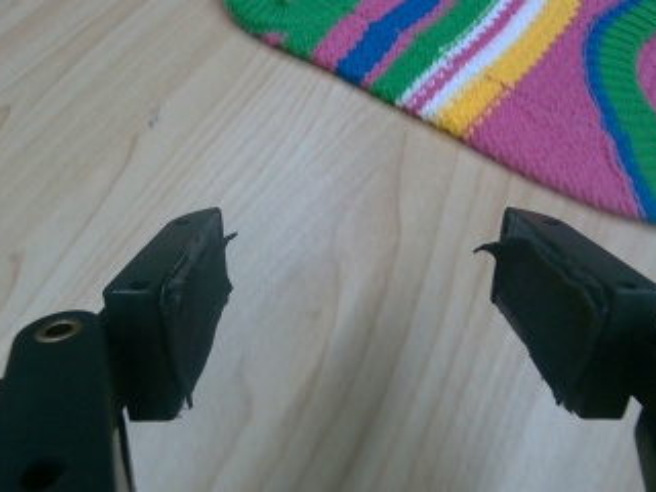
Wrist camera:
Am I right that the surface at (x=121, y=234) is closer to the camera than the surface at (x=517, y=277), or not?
no
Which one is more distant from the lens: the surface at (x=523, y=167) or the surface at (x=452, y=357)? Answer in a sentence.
The surface at (x=523, y=167) is more distant.
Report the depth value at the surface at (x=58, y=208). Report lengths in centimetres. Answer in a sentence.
It's about 17.3 centimetres away.
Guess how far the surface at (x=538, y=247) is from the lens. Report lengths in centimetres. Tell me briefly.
Somewhere near 8.7 centimetres.
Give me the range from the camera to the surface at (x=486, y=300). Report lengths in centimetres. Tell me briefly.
Maybe 15.1 centimetres.
